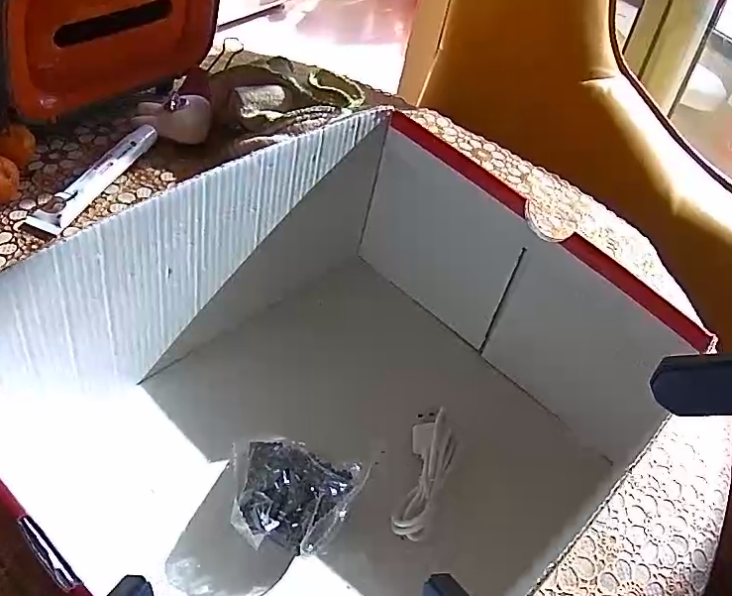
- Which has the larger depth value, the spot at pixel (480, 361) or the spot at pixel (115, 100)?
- The spot at pixel (115, 100).
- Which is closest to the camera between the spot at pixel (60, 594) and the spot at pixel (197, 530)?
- The spot at pixel (60, 594).
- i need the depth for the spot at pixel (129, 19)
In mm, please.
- ~498 millimeters.
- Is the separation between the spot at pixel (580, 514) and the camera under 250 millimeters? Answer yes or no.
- No.
